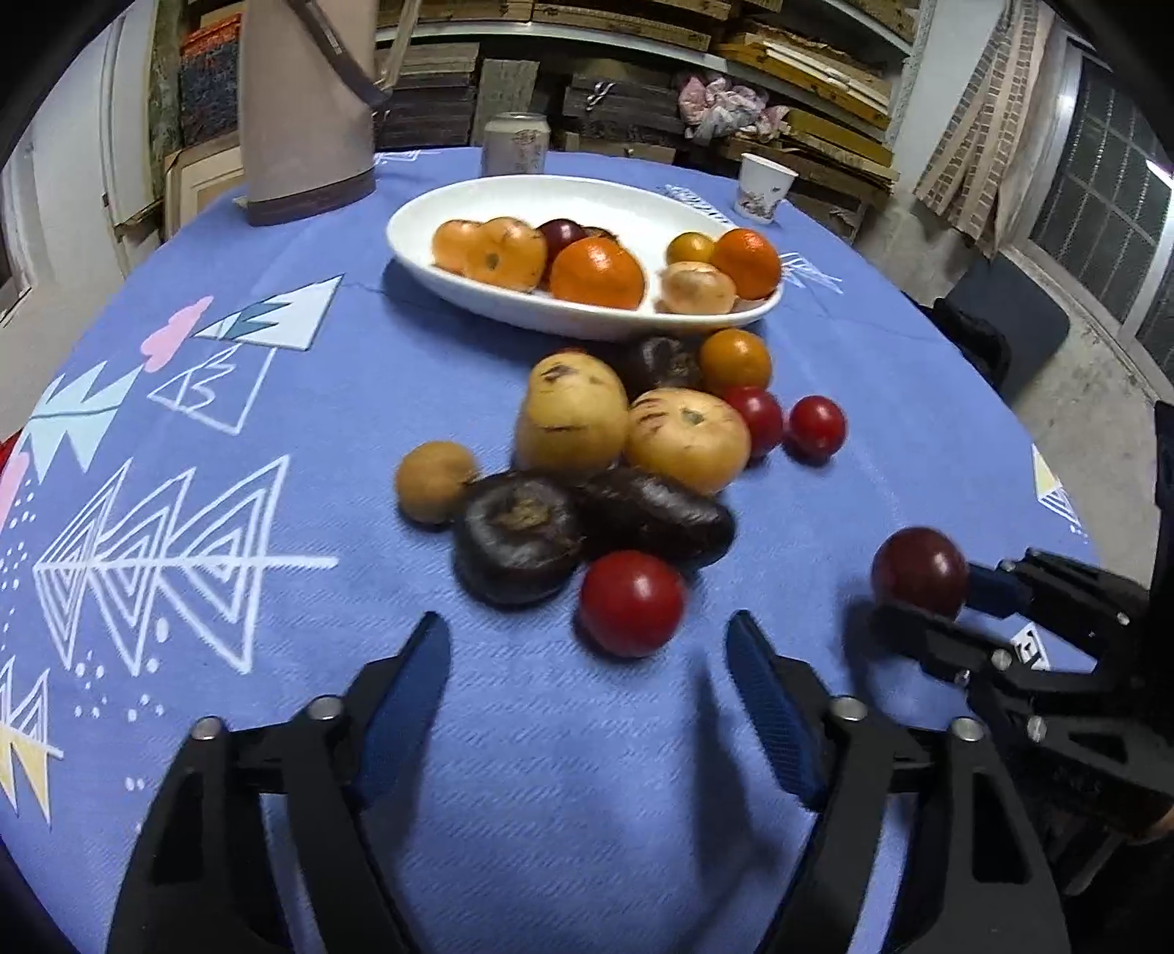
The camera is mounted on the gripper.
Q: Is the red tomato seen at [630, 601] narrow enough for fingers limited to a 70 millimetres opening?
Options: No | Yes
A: Yes
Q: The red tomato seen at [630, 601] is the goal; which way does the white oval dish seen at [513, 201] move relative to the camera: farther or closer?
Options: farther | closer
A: closer
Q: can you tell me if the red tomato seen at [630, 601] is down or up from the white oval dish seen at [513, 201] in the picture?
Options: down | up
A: down
